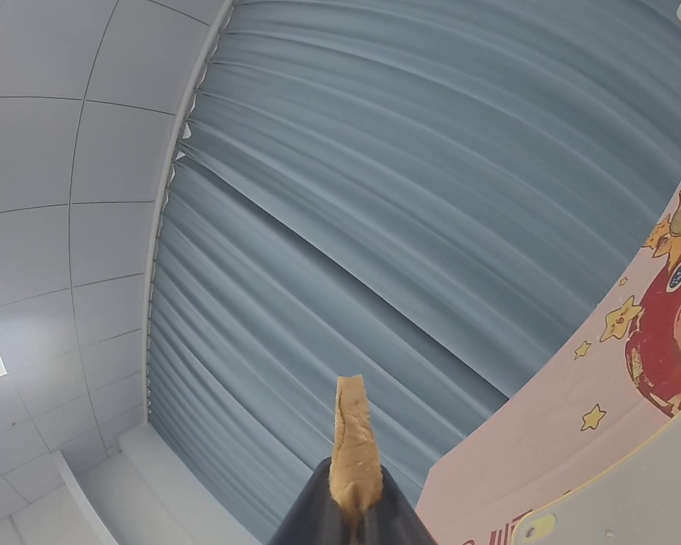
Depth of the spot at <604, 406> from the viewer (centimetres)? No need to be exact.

about 22cm

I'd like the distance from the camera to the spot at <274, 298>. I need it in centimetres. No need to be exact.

about 143cm

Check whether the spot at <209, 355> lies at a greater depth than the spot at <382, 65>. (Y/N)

Y

